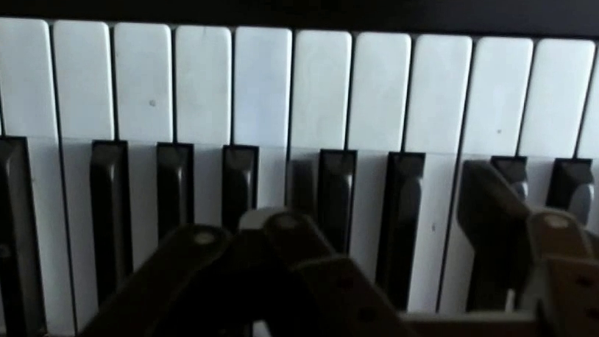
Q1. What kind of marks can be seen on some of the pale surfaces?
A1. There are a few small dark specks on them.

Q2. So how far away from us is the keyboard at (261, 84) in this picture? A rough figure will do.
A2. 214 millimetres

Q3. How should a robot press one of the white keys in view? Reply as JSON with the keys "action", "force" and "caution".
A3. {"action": "press straight down on the key, then release", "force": "gentle", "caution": "avoid touching the neighbouring keys"}

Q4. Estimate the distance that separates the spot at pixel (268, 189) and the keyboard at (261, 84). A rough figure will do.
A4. 45 millimetres

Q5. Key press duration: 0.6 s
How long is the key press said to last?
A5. The key press is said to last 0.6 s.

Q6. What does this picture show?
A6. It shows a close view of the black and white keys of a piano-style keyboard, with dark gripper parts at the bottom edge.

